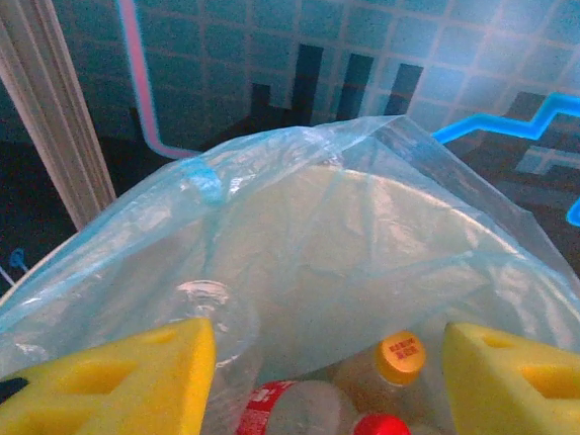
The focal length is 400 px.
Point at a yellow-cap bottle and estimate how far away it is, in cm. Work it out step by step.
Position in the image: (402, 358)
Edge pixels: (378, 373), (422, 345)
Apparent span = √((422 - 378)² + (373 - 345)²) = 52 px
Real span ≈ 3.4 cm
Distance = focal length × real span / apparent span = 400 × 3.4 / 52 = 26.2 cm
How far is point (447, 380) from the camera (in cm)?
9.1
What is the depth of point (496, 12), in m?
0.295
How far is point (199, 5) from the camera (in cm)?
30.6
